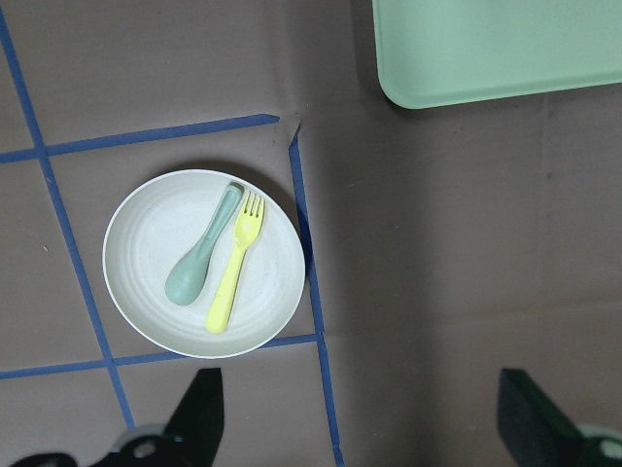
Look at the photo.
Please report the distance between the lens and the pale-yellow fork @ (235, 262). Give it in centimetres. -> 46.2 centimetres
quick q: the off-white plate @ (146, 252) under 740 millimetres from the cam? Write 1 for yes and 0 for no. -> 1
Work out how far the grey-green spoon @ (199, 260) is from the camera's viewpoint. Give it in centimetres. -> 46.6 centimetres
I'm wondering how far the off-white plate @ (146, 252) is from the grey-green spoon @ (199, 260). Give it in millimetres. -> 56 millimetres
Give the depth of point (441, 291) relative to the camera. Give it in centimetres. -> 48.1 centimetres
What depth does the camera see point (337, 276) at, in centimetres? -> 47.5 centimetres
